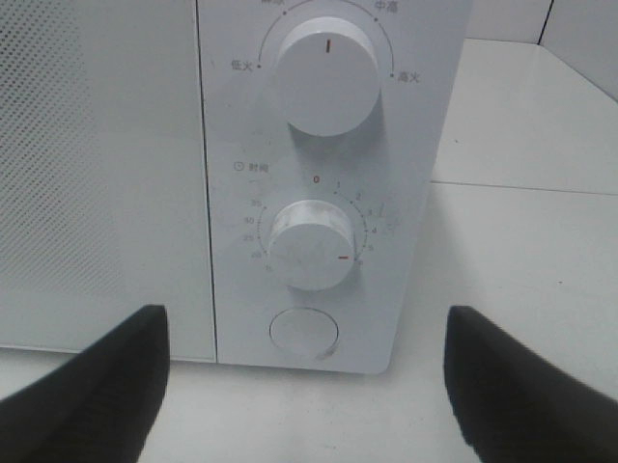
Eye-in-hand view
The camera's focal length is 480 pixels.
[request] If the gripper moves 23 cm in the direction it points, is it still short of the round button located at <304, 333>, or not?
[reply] nope
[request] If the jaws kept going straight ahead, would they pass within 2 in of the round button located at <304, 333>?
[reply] nope
